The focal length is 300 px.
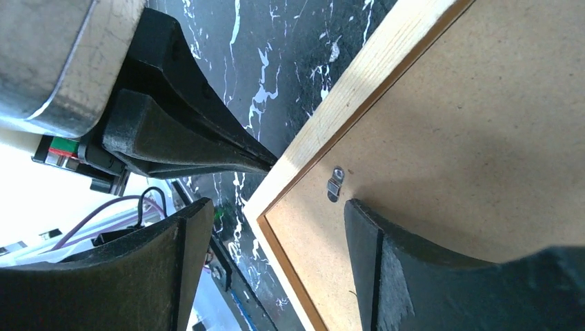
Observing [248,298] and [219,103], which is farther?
[248,298]

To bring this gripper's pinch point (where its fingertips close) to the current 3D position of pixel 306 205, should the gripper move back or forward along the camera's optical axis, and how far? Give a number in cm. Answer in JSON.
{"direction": "forward", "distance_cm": 3.7}

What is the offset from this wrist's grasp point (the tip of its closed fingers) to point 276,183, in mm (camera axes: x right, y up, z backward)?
(-2, 8, -40)

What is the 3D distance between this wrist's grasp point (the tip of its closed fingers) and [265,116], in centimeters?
8.2

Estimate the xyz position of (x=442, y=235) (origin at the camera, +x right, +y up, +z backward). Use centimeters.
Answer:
(6.0, -2.7, -11.9)

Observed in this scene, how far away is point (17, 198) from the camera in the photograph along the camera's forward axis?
0.600m

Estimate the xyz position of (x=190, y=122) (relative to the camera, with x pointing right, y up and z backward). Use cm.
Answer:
(-5.0, 2.2, -14.5)

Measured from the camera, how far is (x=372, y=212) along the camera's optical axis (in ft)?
0.392

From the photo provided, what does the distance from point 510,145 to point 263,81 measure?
0.481ft

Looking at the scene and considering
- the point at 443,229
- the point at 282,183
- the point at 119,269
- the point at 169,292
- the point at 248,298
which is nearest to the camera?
the point at 119,269

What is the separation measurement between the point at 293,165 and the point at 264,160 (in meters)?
0.031

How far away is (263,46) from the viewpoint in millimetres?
187

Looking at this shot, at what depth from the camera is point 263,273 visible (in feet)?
1.033

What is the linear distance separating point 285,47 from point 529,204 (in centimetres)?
13.7

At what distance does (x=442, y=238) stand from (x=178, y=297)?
10.2cm

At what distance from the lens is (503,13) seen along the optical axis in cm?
8.3

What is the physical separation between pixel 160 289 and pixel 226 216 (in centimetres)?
26.3

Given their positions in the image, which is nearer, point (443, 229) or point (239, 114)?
point (443, 229)

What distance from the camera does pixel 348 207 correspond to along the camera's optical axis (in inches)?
5.46

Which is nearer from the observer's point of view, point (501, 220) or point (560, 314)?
point (560, 314)

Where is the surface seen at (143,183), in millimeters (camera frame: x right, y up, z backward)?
(-282, -29, -562)

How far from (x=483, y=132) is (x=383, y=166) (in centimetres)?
4.2

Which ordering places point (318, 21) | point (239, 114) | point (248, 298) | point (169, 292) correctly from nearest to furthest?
point (169, 292)
point (318, 21)
point (239, 114)
point (248, 298)

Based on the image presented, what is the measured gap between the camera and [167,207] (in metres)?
0.554

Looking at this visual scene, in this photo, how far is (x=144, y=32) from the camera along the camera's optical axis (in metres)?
0.106

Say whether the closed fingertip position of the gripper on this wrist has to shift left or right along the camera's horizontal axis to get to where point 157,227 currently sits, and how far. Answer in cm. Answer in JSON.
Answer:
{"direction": "left", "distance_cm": 3.8}

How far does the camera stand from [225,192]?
325 mm
